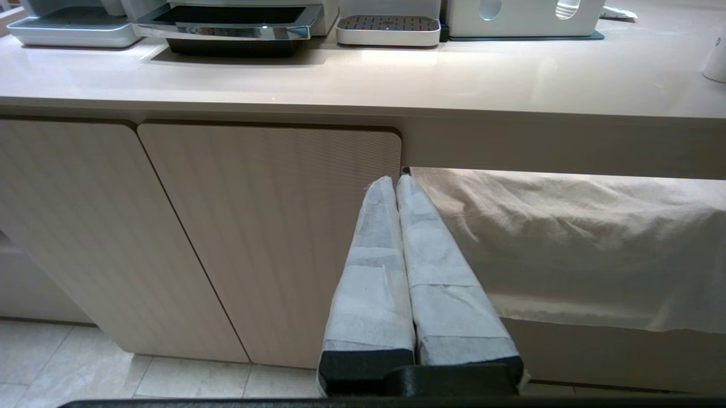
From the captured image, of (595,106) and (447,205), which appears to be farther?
(447,205)

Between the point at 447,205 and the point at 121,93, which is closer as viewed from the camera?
the point at 121,93

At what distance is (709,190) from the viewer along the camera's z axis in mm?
766

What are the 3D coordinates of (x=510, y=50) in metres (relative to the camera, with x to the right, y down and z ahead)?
(0.258, -0.279, 0.646)

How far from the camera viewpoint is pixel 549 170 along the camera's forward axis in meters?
0.548

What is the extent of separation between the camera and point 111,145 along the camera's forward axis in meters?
0.573

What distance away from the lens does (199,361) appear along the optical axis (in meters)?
1.146

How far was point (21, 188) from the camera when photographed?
67.2cm

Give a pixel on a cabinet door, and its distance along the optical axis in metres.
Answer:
(273, 226), 0.672 metres

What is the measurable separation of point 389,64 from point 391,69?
1.8cm

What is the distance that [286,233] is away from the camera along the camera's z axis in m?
0.682

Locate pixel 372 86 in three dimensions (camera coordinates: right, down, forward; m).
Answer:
(0.013, -0.180, 0.542)

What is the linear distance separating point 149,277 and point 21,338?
0.819 meters

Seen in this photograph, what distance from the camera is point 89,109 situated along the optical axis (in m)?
0.545

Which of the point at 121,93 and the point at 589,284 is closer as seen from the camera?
the point at 121,93

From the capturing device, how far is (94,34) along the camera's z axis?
65.2 cm

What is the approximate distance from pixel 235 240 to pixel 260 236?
5.6 cm

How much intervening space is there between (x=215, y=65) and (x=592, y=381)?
1.236 m
